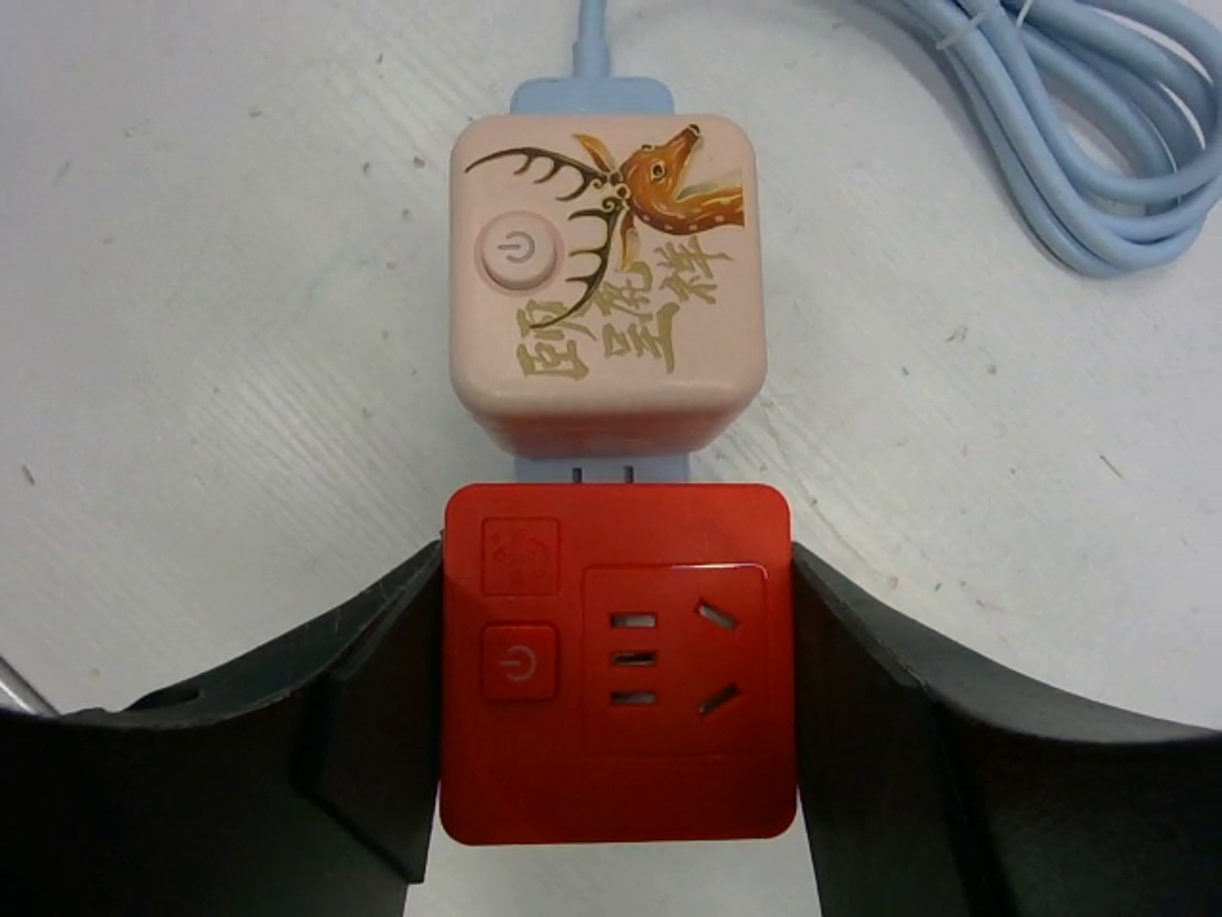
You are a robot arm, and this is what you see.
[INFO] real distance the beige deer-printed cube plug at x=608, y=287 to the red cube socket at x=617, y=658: 6.3 cm
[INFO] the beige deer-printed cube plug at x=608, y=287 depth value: 13.1 cm
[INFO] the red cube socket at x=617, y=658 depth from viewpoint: 12.4 cm
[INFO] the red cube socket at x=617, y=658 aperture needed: 5.8 cm
